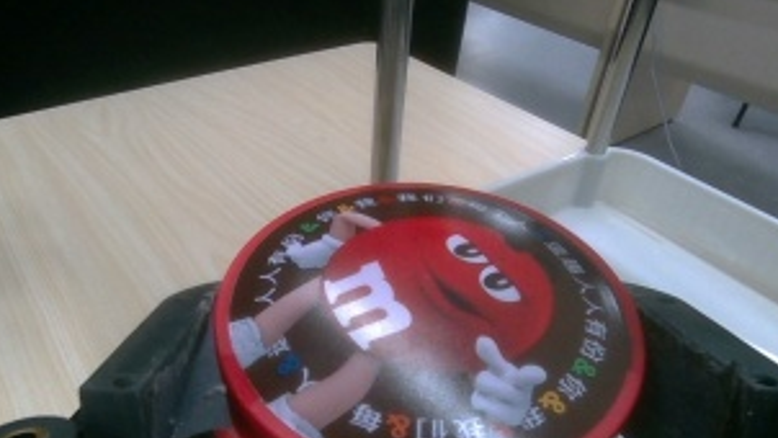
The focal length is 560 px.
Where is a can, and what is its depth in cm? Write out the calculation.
Location: (428, 338)
Edge pixels: (227, 385), (640, 385)
Apparent size = 640 - 227 = 413 px
Physical size ~ 5.4 cm
Depth = focal length * physical size / apparent size = 560 * 5.4 / 413 = 7.3 cm
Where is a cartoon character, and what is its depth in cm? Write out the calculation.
Location: (428, 287)
Edge pixels: (233, 336), (548, 307)
Apparent size = sqrt((548 - 233)**2 + (336 - 307)**2) = 316 px
Physical size ~ 4.6 cm
Depth = focal length * physical size / apparent size = 560 * 4.6 / 316 = 8.2 cm
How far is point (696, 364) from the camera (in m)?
0.072
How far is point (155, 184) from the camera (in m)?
0.430
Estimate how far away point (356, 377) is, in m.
0.072
